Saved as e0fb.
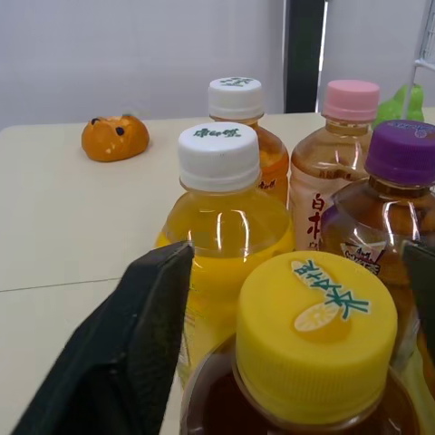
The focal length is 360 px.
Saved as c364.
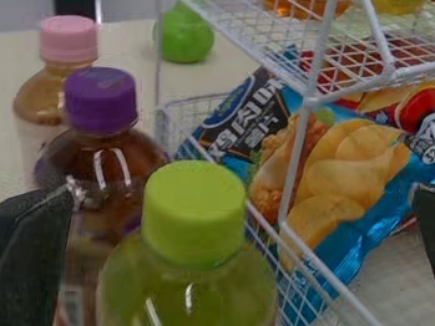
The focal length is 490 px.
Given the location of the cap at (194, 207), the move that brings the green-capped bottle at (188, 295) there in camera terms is 0 cm to the right, 3 cm up and 1 cm back.
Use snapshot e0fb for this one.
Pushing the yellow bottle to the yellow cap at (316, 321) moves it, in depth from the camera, closer
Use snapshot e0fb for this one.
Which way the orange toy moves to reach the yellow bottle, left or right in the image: right.
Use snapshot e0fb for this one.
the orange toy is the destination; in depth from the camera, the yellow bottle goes farther
